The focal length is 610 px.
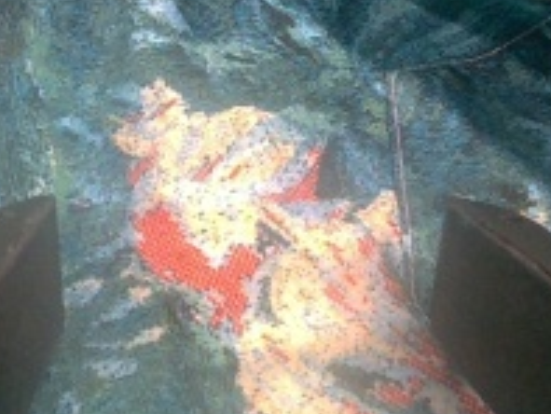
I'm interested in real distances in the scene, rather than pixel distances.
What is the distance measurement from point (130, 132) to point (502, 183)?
72 millimetres

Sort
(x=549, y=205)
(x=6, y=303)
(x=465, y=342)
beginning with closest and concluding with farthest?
(x=6, y=303)
(x=465, y=342)
(x=549, y=205)

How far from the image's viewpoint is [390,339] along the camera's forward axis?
0.327 feet

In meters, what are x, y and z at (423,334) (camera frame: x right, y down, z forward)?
(0.023, 0.020, 0.098)

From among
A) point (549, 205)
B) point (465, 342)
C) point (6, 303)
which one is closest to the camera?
point (6, 303)

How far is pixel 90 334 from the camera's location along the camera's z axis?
0.322ft

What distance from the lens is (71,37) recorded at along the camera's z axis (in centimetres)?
12.4

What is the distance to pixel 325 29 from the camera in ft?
0.445

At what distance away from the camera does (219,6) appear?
13.4 cm

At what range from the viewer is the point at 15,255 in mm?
70

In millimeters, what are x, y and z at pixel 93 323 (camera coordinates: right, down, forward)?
(-31, 19, 99)

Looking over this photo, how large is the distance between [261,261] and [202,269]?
1.1 cm

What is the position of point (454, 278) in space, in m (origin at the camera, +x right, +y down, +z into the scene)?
(0.025, 0.010, 0.089)

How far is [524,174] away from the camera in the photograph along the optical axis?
123 millimetres

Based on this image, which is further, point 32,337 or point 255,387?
point 255,387

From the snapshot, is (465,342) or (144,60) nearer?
(465,342)

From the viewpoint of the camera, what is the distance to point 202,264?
10.8 cm

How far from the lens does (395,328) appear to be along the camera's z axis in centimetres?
10.1

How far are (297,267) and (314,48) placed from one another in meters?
0.051

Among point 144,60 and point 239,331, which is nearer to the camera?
point 239,331

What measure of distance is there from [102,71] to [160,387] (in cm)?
6.4

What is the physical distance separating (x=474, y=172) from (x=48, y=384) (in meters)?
0.088

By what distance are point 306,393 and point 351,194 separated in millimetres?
39
